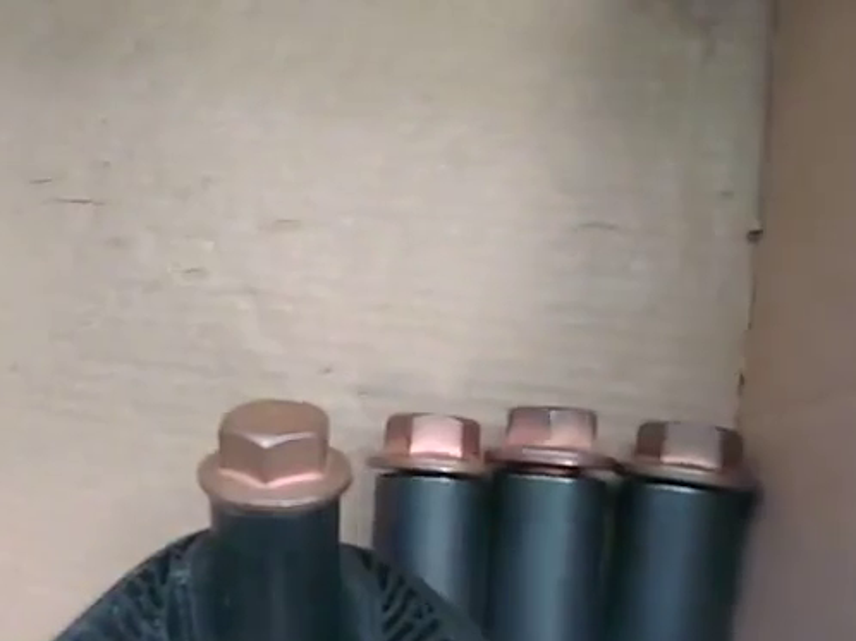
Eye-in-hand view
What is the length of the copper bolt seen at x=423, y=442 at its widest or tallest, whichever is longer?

16 mm

